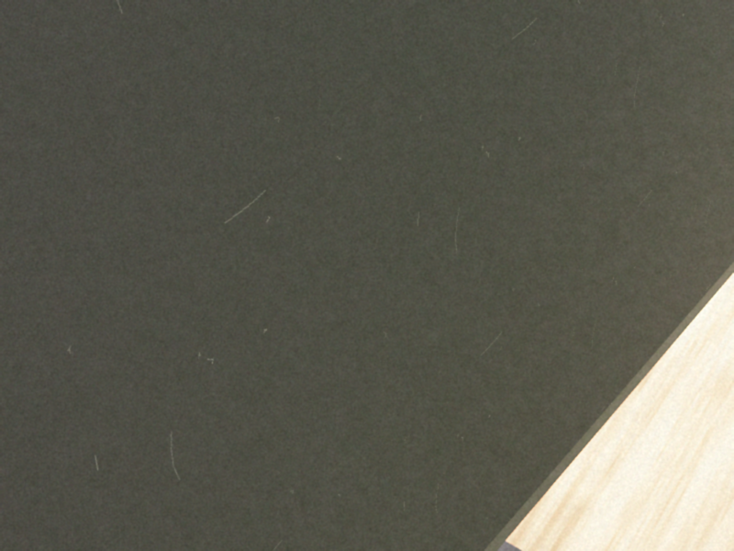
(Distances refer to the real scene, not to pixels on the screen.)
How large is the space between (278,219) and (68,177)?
55mm

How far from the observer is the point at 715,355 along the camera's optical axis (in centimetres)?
63.8

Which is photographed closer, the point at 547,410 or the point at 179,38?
the point at 179,38

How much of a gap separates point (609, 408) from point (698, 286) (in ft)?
0.257

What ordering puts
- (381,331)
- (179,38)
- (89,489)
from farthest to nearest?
1. (381,331)
2. (89,489)
3. (179,38)

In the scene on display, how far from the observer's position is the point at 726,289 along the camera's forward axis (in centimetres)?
68.7

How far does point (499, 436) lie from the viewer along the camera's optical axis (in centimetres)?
35.9

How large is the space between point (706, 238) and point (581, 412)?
0.105m

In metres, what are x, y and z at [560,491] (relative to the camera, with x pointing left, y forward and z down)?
(-0.095, 0.555, 0.106)

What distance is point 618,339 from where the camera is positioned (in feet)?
1.393

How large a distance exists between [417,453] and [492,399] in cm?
4.0

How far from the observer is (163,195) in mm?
184

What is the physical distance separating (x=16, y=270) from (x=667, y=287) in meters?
0.335

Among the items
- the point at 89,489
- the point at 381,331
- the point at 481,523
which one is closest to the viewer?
the point at 89,489

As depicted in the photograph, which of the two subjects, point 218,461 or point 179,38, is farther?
point 218,461

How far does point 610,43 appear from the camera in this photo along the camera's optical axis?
311 mm

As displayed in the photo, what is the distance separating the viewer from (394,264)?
258 millimetres

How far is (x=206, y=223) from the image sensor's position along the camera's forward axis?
0.644 feet

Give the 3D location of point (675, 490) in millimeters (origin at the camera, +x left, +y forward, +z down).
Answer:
(-152, 556, 106)

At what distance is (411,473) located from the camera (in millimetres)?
312

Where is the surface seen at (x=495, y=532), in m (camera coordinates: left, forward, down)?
(-0.045, 0.393, 0.089)

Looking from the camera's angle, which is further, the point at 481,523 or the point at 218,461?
the point at 481,523

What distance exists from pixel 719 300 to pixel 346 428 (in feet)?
1.519
